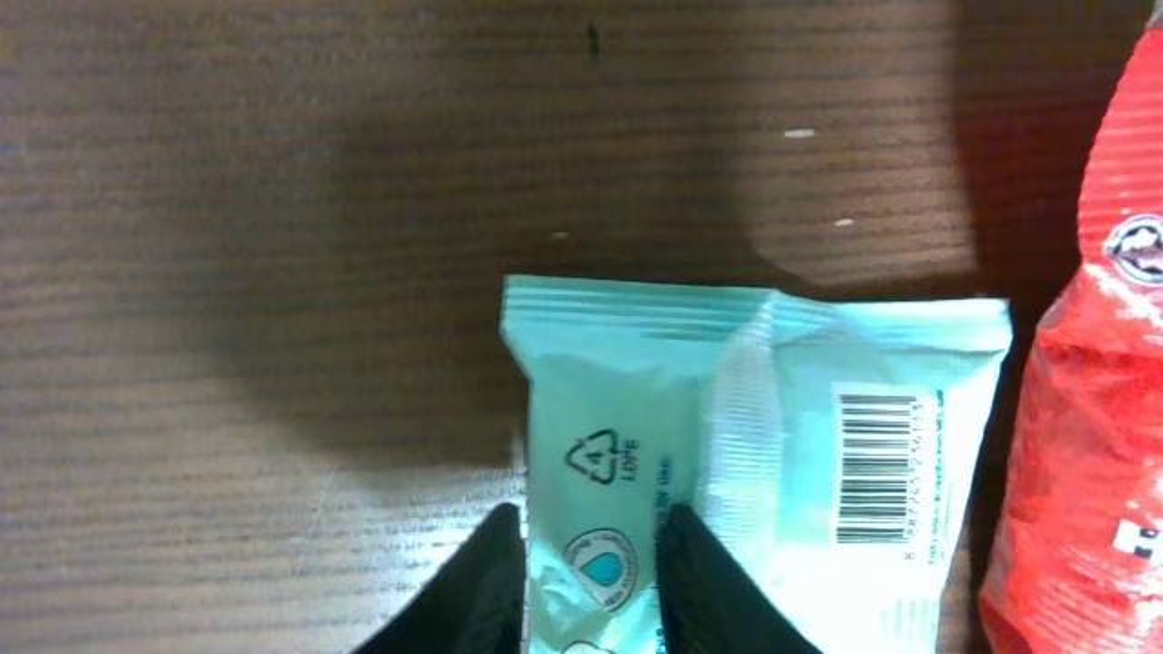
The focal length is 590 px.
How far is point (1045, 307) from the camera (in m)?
0.11
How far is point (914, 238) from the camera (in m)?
0.11
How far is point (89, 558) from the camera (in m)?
0.11
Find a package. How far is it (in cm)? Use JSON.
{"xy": [760, 406], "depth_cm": 9.9}
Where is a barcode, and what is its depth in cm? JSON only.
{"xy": [878, 416], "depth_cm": 10.1}
